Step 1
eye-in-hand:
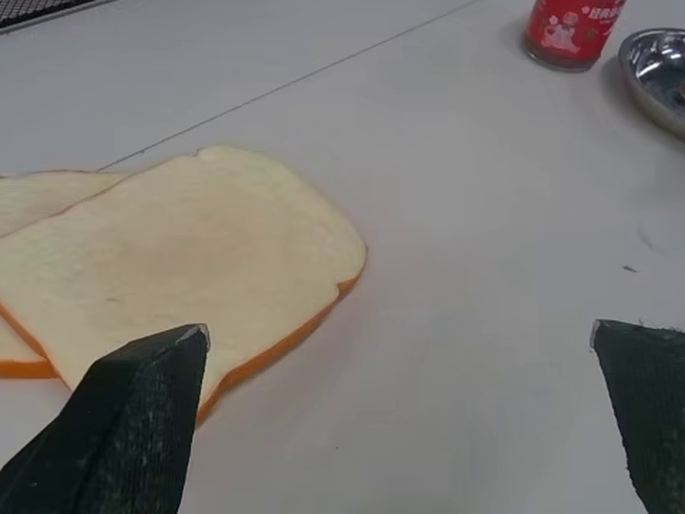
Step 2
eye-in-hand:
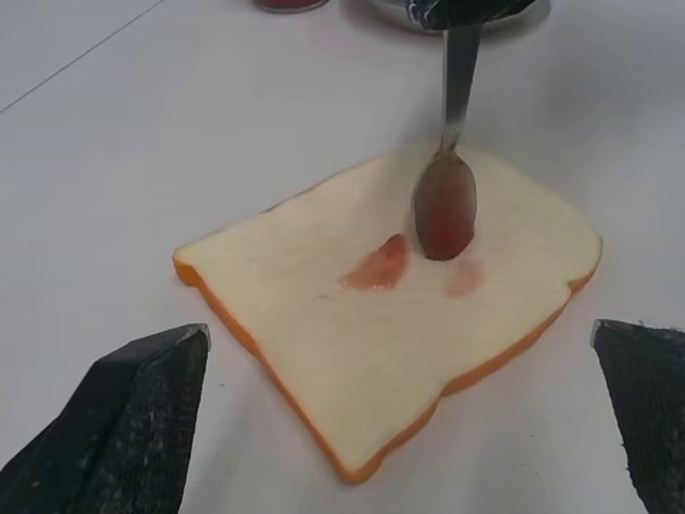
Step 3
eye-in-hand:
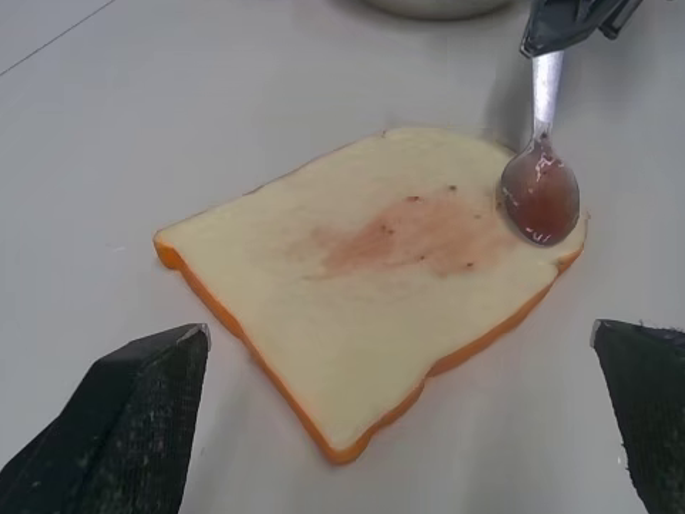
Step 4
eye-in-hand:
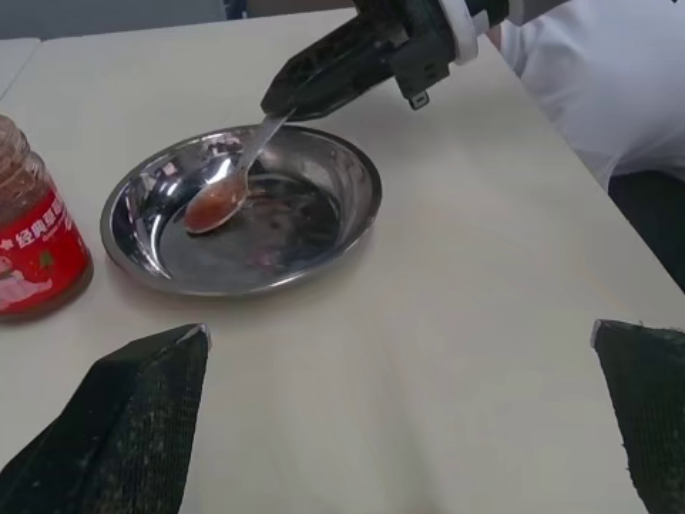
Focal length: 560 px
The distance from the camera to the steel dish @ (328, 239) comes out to 285 mm.
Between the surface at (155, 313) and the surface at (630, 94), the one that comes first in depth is the surface at (155, 313).
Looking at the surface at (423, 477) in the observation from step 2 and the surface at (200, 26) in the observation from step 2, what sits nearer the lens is the surface at (423, 477) in the observation from step 2.
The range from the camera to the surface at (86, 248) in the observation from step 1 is 241 mm.
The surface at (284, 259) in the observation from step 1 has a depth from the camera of 252 mm.
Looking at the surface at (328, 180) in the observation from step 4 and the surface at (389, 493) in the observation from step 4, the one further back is the surface at (328, 180) in the observation from step 4.
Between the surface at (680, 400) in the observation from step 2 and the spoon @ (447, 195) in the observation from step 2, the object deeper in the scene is the spoon @ (447, 195) in the observation from step 2.
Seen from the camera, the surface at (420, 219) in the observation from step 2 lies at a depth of 203 mm.
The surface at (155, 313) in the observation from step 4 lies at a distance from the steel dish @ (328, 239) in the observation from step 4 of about 90 mm.
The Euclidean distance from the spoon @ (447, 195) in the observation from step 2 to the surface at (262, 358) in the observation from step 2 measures 83 mm.
